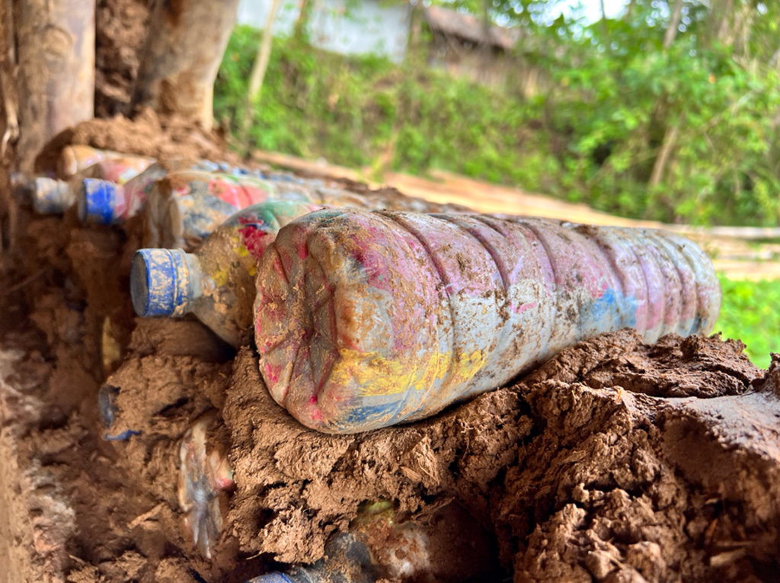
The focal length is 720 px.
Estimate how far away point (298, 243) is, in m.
0.30
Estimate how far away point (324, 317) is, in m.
0.29
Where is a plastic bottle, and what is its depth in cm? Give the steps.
Position in the image: (452, 305)
Edge pixels: (255, 334), (714, 271)
Apparent span = sqrt((714 - 255)^2 + (334 - 271)^2) = 463 px
Real span: about 19.3 cm
Distance from the camera = focal length * real span / apparent span = 720 * 19.3 / 463 = 30.0 cm
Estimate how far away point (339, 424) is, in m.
0.29
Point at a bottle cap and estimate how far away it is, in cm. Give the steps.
Position in the image: (160, 283)
Edge pixels: (160, 249), (160, 315)
Apparent span = 315 - 249 = 66 px
Real span: about 2.9 cm
Distance from the camera = focal length * real span / apparent span = 720 * 2.9 / 66 = 31.6 cm
